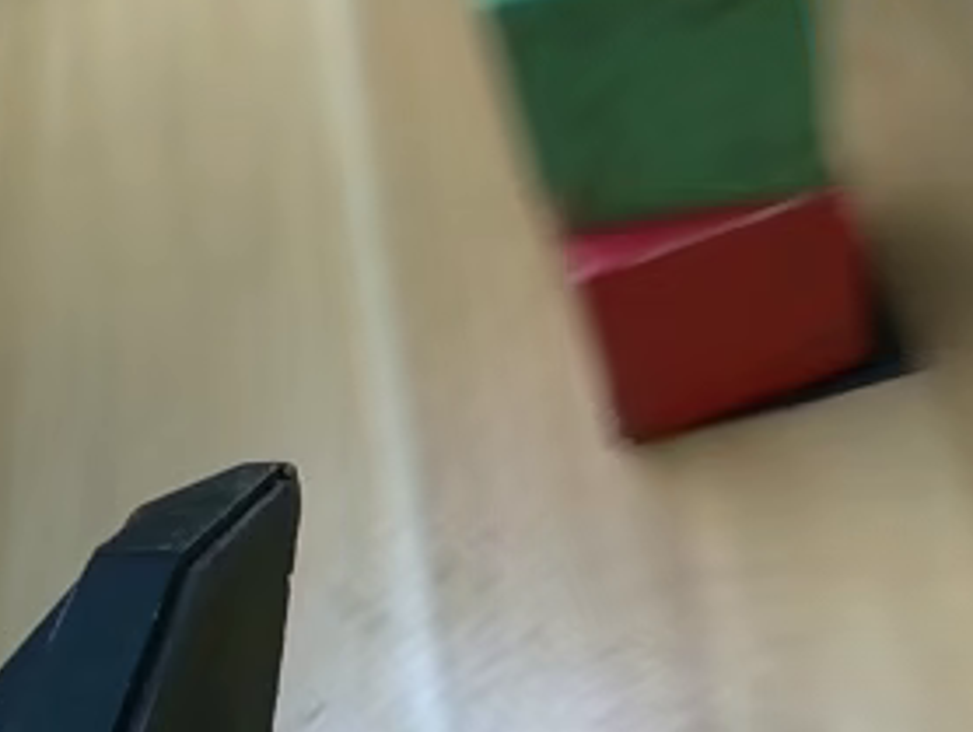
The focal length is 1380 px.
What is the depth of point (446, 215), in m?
0.25
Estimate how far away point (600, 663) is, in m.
0.19
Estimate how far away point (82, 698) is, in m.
0.09
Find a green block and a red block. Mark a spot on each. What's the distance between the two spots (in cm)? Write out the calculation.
Green block: pixel (659, 54), depth ≈ 16.0 cm
Red block: pixel (722, 309), depth ≈ 19.3 cm
Gap across the image ≈ 2.9 cm
Depth gap = 19.3 − 16.0 = 3.3 cm
Straight-line distance = √(gap across the image² + depth gap²) = √(2.9² + 3.3²) = 4.4 cm
